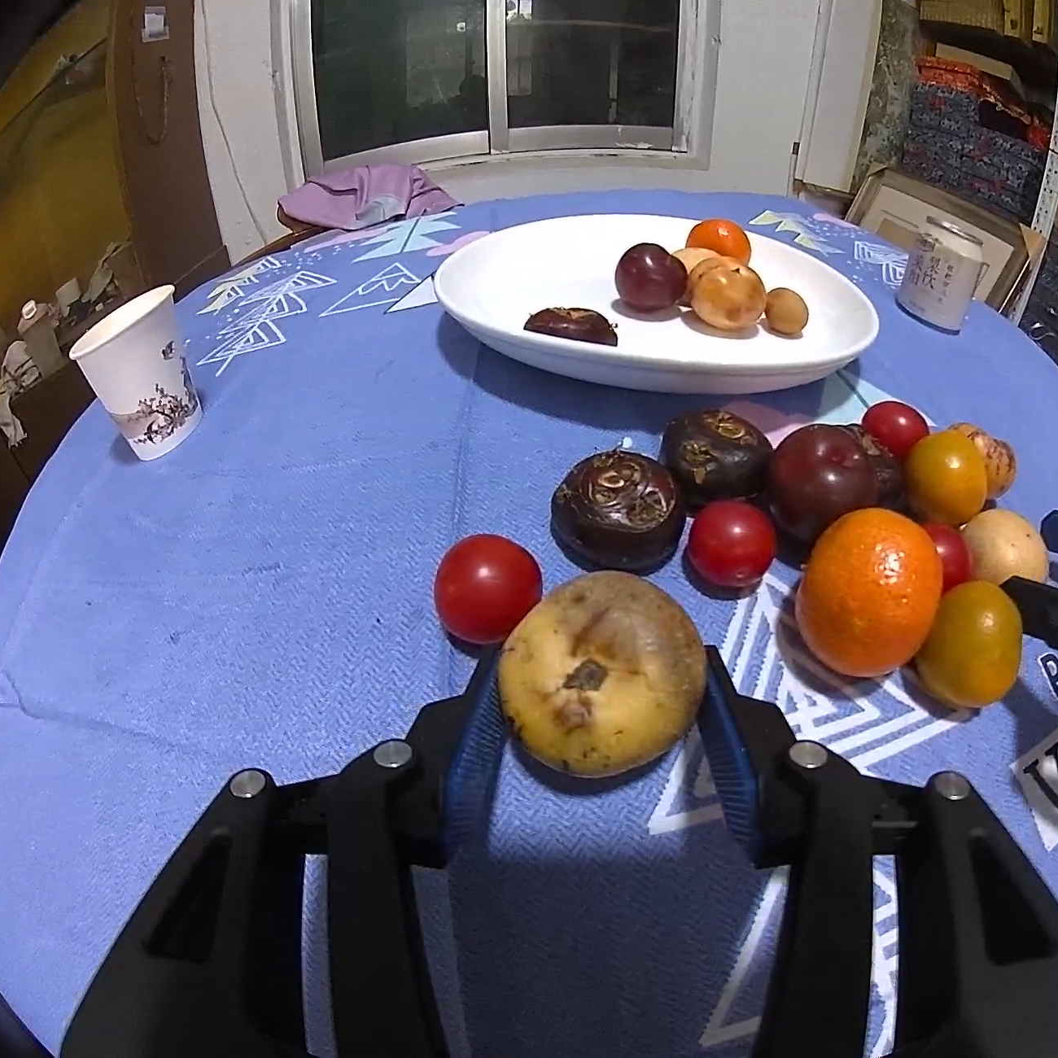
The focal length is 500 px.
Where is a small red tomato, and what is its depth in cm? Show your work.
Pixel: (487, 587)
Edges: (443, 628), (521, 546)
Apparent size = √((521 - 443)² + (628 - 546)²) = 113 px
Physical size ≈ 3.1 cm
Distance from the camera = focal length · physical size / apparent size = 500 · 3.1 / 113 = 13.7 cm
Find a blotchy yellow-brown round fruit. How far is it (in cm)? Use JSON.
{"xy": [601, 673], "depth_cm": 9.6}
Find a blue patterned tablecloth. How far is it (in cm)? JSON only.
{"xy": [280, 587], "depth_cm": 15.0}
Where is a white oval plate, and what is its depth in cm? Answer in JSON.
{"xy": [524, 276], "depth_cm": 30.0}
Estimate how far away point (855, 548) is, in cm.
11.5
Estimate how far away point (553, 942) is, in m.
0.09
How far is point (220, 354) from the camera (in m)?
0.28
